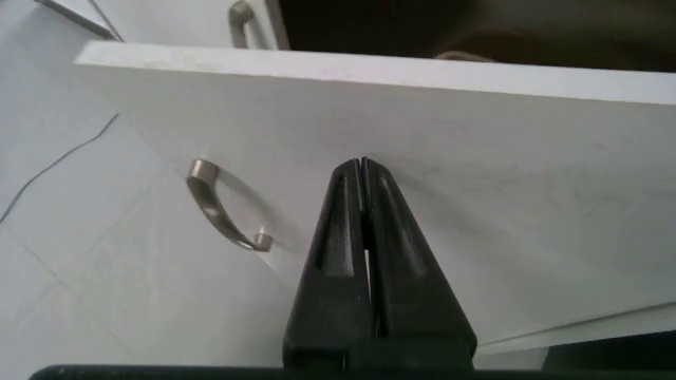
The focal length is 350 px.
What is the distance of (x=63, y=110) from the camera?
1346 millimetres

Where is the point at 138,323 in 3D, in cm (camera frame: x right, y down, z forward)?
(-54.9, 37.8, 96.3)

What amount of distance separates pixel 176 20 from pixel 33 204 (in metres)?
1.251

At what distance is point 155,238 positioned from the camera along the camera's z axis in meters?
1.071

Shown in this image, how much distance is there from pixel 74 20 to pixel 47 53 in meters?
0.196

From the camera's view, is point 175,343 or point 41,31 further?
point 41,31

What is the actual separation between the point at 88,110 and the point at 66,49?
1.330ft

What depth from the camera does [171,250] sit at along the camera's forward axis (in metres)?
1.046

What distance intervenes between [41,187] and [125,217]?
36.8 centimetres

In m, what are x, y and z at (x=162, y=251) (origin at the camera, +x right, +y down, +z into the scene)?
(-0.526, 0.193, 1.048)

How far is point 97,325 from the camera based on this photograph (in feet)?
3.186

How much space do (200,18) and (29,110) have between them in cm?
155.2

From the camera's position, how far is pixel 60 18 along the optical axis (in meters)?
1.594

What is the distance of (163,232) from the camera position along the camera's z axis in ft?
3.526

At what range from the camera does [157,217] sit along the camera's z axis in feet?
3.603

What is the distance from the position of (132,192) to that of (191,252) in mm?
322

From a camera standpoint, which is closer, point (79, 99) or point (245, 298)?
point (245, 298)

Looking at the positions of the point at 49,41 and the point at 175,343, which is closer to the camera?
the point at 175,343

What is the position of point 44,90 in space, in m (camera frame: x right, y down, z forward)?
(-1.180, -0.395, 1.404)

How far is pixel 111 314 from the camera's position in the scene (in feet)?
3.223

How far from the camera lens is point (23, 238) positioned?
3.672 feet
